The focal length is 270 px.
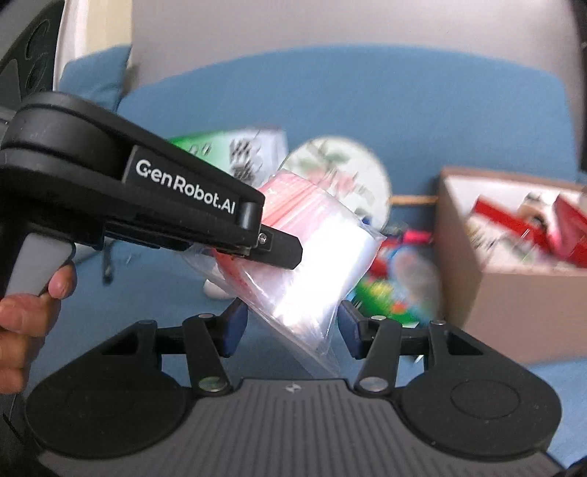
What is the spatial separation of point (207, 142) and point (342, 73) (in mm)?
261

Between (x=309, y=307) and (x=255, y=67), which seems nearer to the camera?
(x=309, y=307)

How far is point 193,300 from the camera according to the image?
0.311 metres

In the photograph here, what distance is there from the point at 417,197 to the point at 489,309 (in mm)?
268

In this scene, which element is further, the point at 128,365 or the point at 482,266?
the point at 482,266

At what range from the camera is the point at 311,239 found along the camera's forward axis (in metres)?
0.144

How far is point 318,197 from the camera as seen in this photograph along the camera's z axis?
0.522 ft

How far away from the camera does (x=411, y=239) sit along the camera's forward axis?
1.279 feet

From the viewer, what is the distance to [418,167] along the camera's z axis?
0.375 m

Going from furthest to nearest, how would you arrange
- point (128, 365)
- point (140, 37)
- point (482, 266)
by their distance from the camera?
point (140, 37) → point (482, 266) → point (128, 365)

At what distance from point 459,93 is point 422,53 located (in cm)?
9.2

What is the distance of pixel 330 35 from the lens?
430 mm

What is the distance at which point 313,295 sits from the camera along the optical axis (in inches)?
5.14

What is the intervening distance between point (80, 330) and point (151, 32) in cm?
74.9

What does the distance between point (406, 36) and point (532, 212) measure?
404mm

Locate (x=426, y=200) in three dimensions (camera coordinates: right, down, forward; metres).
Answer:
(0.197, -0.067, 0.381)

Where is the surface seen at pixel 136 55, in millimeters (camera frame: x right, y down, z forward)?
(-465, -546, 552)

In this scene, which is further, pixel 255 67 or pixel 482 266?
pixel 255 67

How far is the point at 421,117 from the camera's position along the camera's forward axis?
0.357 m

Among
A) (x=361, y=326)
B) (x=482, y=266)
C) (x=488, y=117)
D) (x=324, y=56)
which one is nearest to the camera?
(x=361, y=326)

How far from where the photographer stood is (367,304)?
0.249m

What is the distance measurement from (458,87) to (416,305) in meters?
0.353

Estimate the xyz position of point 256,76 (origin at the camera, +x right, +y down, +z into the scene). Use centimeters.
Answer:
(-7.2, -29.9, 42.2)
